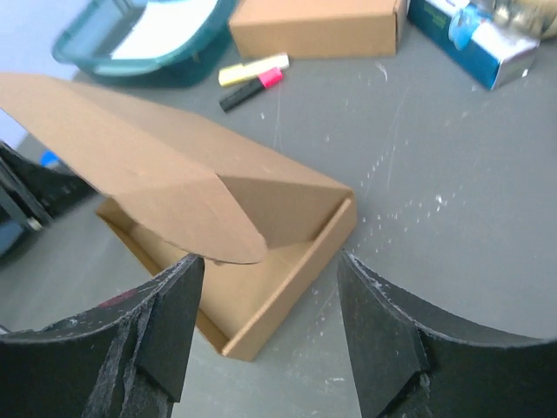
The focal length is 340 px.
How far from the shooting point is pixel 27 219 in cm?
34.9

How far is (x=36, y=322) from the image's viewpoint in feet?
1.46

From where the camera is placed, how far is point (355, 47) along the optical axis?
0.49 m

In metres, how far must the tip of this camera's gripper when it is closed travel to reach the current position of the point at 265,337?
0.21

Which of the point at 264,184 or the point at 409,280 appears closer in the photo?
the point at 264,184

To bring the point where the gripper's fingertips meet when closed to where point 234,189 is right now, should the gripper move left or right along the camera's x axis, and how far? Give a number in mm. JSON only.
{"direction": "left", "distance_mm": 23}

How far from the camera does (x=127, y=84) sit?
2.134 feet

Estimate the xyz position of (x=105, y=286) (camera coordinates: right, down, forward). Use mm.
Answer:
(-224, 96, 439)

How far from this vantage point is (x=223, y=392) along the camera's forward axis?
0.33 metres

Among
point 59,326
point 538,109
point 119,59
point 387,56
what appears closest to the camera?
point 59,326

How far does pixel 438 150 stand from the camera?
0.39 m

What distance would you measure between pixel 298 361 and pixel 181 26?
590mm

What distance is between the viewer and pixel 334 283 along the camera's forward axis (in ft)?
1.16

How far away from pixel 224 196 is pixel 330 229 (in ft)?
0.50

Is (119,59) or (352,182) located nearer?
(352,182)

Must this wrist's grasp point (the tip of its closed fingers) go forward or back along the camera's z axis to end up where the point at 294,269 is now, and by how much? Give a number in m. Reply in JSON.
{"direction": "forward", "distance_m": 0.158}

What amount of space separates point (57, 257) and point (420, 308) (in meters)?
0.54

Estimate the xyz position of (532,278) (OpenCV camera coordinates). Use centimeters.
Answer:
(22.7, 5.9, 30.1)

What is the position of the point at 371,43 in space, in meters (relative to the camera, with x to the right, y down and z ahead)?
(0.131, -0.238, 0.478)

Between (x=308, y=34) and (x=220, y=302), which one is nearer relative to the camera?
(x=220, y=302)

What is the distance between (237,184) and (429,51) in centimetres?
40.4

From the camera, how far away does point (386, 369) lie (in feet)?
0.28

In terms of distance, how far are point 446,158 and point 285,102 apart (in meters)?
0.24

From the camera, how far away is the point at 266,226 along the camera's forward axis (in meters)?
0.25

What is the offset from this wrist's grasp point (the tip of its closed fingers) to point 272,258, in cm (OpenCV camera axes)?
(-0.3, 3.2, 23.7)

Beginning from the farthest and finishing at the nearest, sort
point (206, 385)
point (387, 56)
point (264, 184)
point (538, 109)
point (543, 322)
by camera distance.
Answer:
point (387, 56) → point (538, 109) → point (206, 385) → point (543, 322) → point (264, 184)

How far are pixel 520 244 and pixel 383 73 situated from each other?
0.28 meters
